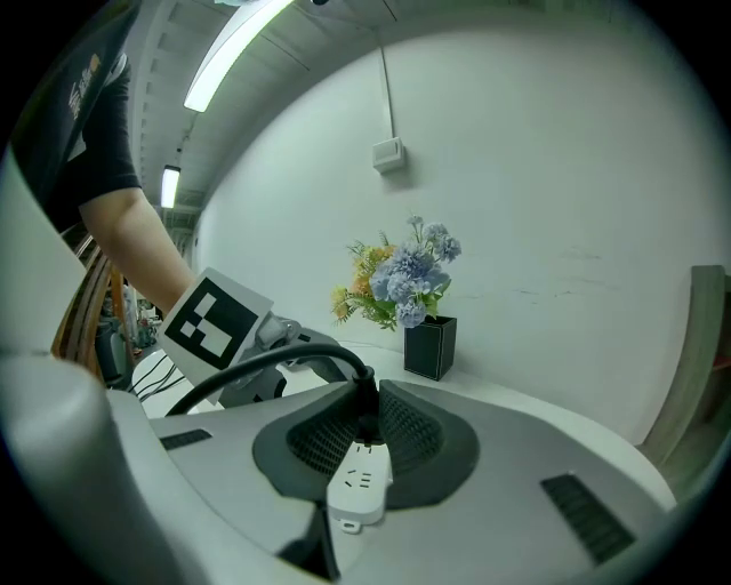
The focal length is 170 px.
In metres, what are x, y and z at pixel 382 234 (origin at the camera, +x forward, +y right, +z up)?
(0.410, 0.034, 0.144)

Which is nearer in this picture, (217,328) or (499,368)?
(217,328)

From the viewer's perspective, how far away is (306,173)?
2.256ft

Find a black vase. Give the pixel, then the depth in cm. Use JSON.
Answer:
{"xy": [428, 347], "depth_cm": 33.8}

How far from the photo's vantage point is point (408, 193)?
46.1 centimetres

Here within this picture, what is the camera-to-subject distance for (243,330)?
0.121m

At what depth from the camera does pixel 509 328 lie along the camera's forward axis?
0.351m

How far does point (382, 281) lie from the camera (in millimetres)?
289

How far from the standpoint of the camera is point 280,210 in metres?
0.805

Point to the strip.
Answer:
[359,486]

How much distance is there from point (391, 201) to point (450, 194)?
6.92 inches

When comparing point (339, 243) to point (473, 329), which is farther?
point (339, 243)

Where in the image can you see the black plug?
(367, 415)

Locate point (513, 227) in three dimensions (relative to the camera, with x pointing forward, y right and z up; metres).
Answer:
(0.331, 0.352, 0.159)

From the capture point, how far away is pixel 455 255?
24.9 cm

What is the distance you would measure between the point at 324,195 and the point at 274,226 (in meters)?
0.394

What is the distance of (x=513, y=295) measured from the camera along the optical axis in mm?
345

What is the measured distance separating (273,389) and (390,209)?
521 mm

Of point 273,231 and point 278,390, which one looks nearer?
point 278,390

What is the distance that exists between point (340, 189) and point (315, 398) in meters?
0.677
